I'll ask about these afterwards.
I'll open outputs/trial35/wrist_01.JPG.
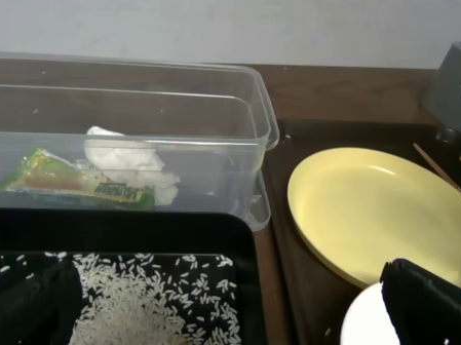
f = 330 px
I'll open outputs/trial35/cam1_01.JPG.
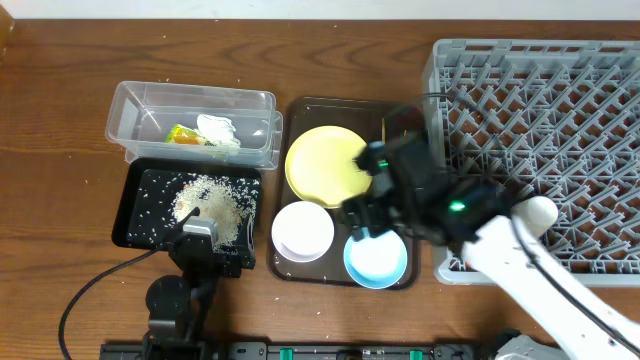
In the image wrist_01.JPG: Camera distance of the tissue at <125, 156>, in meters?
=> 0.240
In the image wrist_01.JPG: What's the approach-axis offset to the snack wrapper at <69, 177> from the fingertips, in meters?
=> 0.148
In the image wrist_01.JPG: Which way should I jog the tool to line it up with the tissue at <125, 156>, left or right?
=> left
